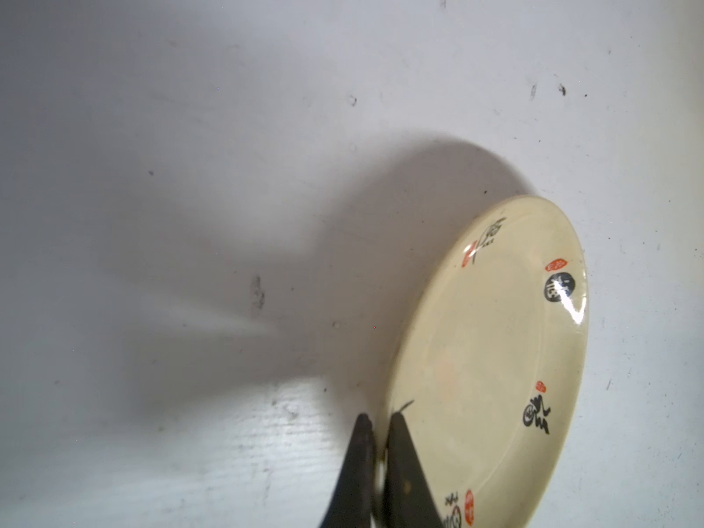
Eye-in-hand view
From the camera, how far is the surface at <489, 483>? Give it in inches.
Close to 6 in.
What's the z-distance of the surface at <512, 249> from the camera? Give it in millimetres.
Maybe 137 mm.
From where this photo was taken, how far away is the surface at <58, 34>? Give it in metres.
About 0.08 m from the camera.
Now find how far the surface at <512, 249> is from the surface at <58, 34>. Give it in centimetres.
Straight line: 17 cm.
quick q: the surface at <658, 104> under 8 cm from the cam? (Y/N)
N
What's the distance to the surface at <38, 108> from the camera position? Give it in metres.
About 0.08 m from the camera.
